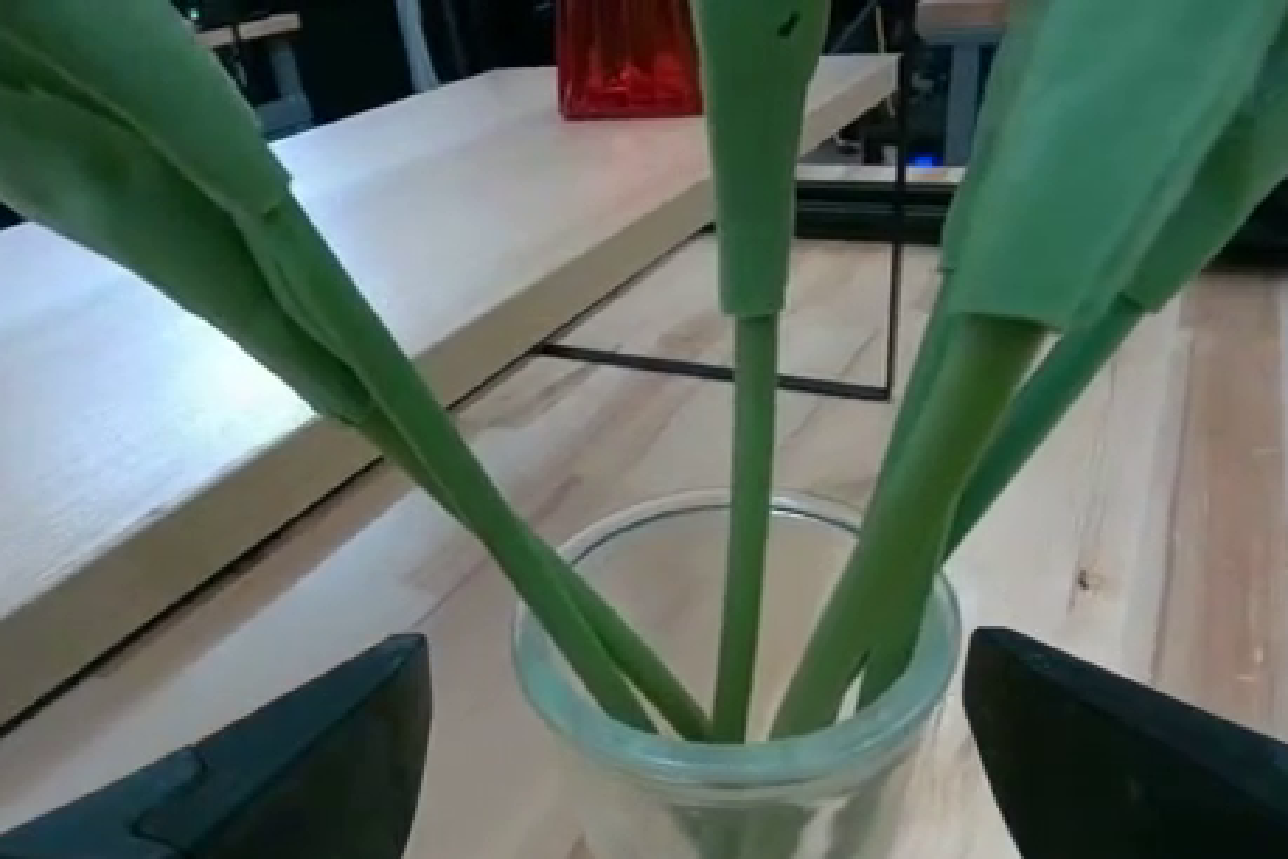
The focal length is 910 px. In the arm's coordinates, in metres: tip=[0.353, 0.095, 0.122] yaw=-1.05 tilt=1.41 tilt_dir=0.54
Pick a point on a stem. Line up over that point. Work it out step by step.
Stem: pixel (989, 352)
Spot straight below the gripper: below the image
Gap right in the image ≈ 0.015 m
Gap up in the image ≈ -0.035 m (measured in the arm's xy plane; from this camera angle, the point appears above the landing spot)
Image right, in the arm's axes = (cos(yaw), sin(yaw)) = (cos(-1.05), sin(-1.05)) = (0.498, -0.867)
Image up, in the arm's axes = (-sin(yaw), cos(yaw)) = (0.867, 0.498)
Move = gap right · image right + gap up · image up = 0.015 · (0.498, -0.867) + (-0.035) · (0.867, 0.498) = (-0.023, -0.030) m
New position = tip + move = (0.353, 0.095) + (-0.023, -0.030) = (0.330, 0.065) m
Distance to move = √((-0.023)² + (-0.030)²) = 0.038 m
Already lined up (within 0.02 m)? 0.038 ≥ 0.02, so no
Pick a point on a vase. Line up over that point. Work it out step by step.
Vase: pixel (745, 832)
Spot straight below the gripper: below the image
Gap right in the image ≈ 0.002 m
Gap up in the image ≈ -0.027 m (measured in the arm's xy plane; from this camera angle, the point appears above the landing spot)
Image right, in the arm's axes = (cos(yaw), sin(yaw)) = (cos(-1.05), sin(-1.05)) = (0.498, -0.867)
Image up, in the arm's axes = (-sin(yaw), cos(yaw)) = (0.867, 0.498)
Move = gap right · image right + gap up · image up = 0.002 · (0.498, -0.867) + (-0.027) · (0.867, 0.498) = (-0.022, -0.015) m
New position = tip + move = (0.353, 0.095) + (-0.022, -0.015) = (0.331, 0.080) m
Distance to move = √((-0.022)² + (-0.015)²) = 0.027 m
Already lined up (within 0.02 m)? 0.027 ≥ 0.02, so no
